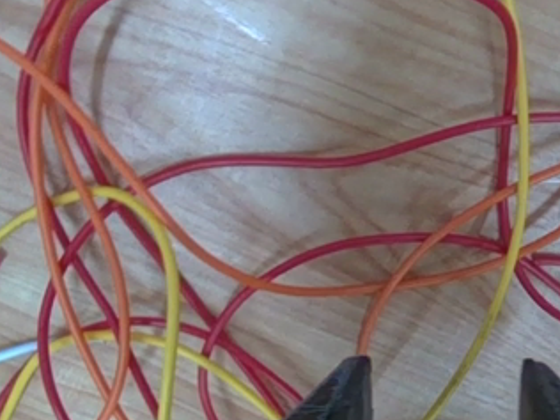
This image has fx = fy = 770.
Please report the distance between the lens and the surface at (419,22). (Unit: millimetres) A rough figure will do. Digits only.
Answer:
141
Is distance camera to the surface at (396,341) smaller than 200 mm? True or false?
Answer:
True
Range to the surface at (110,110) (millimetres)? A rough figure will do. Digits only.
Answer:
153
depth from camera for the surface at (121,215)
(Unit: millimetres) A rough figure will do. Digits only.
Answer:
156
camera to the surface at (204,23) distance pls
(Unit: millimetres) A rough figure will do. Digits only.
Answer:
146
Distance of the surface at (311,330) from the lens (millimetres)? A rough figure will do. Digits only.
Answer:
162
